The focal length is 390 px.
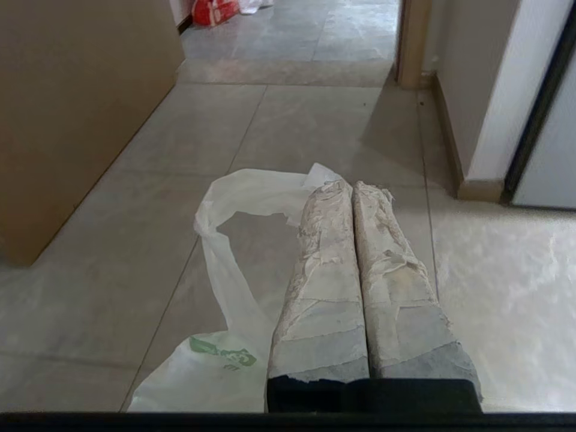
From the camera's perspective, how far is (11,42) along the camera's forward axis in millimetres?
934

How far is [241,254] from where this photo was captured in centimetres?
98.6

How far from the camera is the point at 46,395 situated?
78.0cm

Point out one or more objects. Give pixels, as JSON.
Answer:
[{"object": "trash bag", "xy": [230, 360]}]

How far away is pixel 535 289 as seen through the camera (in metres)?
0.841

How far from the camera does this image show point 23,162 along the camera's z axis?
3.227 feet

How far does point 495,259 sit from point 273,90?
1094mm

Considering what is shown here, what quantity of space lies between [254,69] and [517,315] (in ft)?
4.770

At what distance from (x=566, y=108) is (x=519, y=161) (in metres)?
0.170

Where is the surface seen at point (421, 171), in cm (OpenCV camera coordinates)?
(40.6, -13.4, 116.4)

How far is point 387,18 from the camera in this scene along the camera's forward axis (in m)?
2.117

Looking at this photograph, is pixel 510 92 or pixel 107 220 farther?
pixel 107 220

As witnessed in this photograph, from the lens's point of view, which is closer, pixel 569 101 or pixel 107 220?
pixel 569 101

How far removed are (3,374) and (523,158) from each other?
1.249 meters

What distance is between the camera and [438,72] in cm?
143.3

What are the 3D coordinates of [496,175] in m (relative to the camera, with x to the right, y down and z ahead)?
(0.556, -0.108, 1.002)

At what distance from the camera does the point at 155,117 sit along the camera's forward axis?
1.514 meters

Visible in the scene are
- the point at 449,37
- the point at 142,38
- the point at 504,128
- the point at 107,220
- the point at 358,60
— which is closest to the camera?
the point at 504,128
